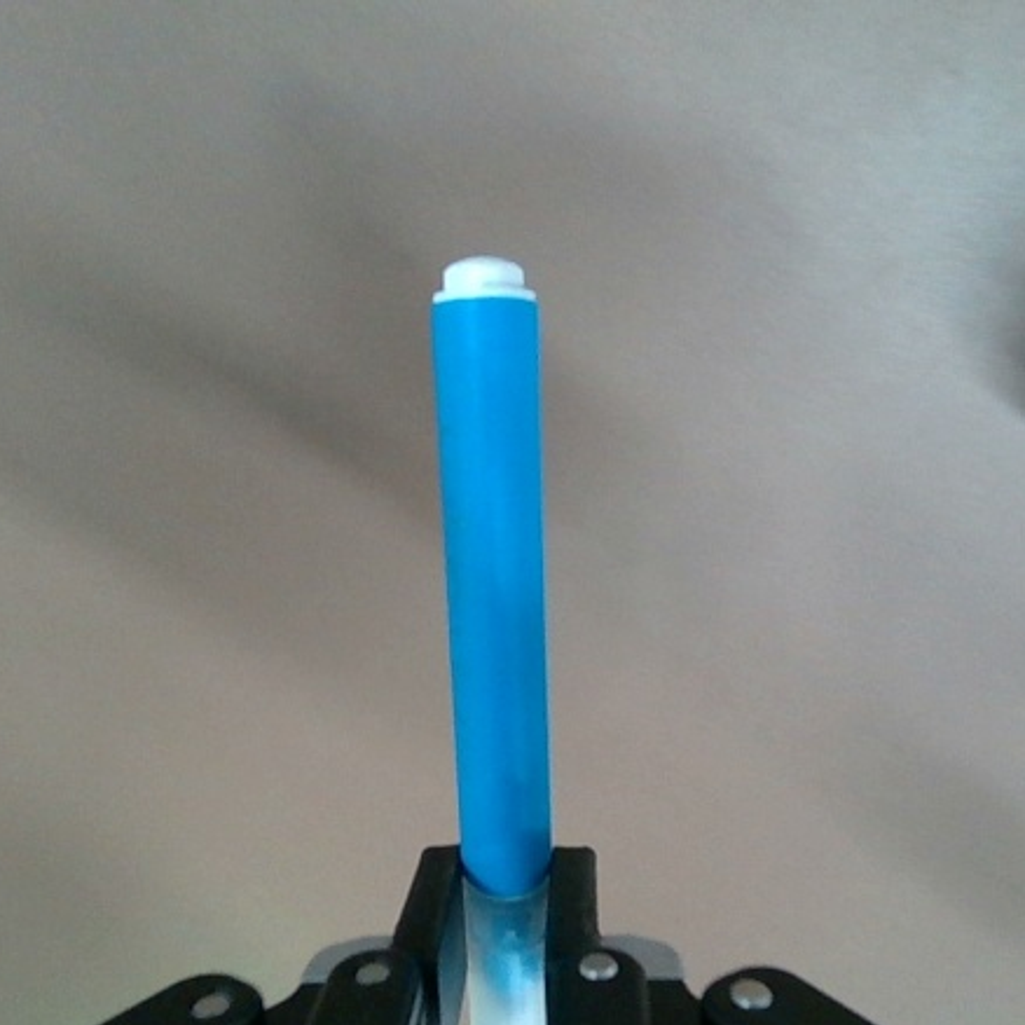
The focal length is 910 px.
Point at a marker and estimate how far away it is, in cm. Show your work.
Pixel: (485, 326)
Opposite edges: (453, 672), (544, 670)
Size in pixels = sqrt((544 - 453)**2 + (672 - 670)**2) = 91 px
Actual size ~ 1.4 cm
Distance = focal length * actual size / size in pixels = 910 * 1.4 / 91 = 14.0 cm
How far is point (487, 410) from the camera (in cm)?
13.1
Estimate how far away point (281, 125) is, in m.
0.301
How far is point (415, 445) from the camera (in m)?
0.339
